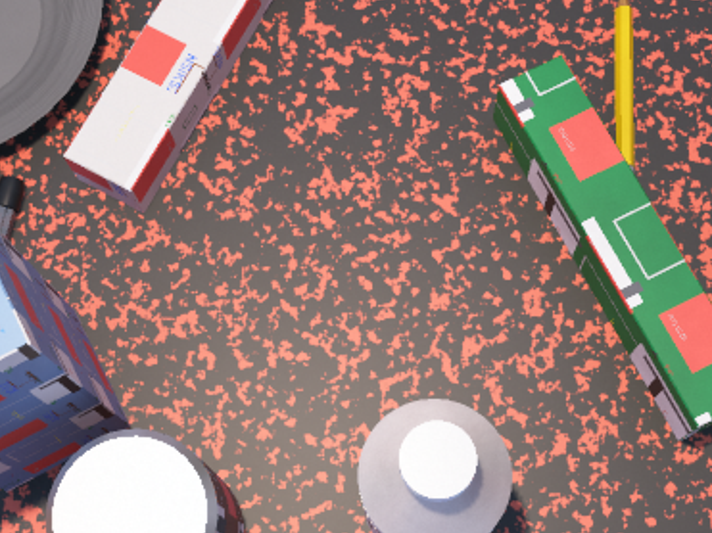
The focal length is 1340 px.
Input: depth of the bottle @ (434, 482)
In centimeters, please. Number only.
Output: 52
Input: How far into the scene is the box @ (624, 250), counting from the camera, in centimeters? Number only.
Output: 66
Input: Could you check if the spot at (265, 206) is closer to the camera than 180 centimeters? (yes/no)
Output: Yes.
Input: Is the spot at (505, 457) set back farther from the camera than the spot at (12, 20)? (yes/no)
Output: No.
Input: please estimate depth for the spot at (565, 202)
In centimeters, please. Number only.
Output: 67
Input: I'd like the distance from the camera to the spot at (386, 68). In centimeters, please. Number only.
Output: 74
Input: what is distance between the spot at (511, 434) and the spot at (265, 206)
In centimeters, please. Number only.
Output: 18
